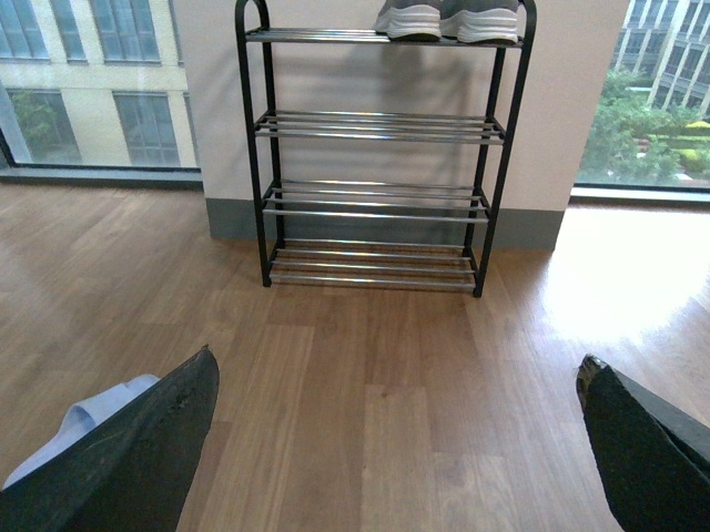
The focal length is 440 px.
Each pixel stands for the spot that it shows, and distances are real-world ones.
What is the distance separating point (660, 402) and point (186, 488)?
0.298 feet

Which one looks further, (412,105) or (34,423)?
(412,105)

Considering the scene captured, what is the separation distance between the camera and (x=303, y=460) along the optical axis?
641 millimetres

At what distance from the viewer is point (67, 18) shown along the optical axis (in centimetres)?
140.2

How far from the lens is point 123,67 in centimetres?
145.8

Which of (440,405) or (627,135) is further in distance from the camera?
(627,135)

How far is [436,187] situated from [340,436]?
709mm

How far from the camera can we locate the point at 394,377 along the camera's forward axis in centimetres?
78.1

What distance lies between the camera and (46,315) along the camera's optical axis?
91.7 centimetres

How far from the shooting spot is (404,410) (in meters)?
0.717

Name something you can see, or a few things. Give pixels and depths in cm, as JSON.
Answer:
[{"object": "shoe rack", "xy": [378, 124], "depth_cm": 103.0}, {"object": "grey sneakers", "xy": [450, 19], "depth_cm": 68.9}]

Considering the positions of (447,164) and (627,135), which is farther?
(627,135)

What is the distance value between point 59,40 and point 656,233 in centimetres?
194.5

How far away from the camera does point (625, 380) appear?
0.279 ft

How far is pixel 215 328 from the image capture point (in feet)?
2.900

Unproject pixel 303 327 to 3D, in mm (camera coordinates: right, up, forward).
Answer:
(-103, -111, 890)

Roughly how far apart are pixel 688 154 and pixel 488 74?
965 mm

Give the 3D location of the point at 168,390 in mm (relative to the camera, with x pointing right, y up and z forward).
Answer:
(-34, -22, 81)
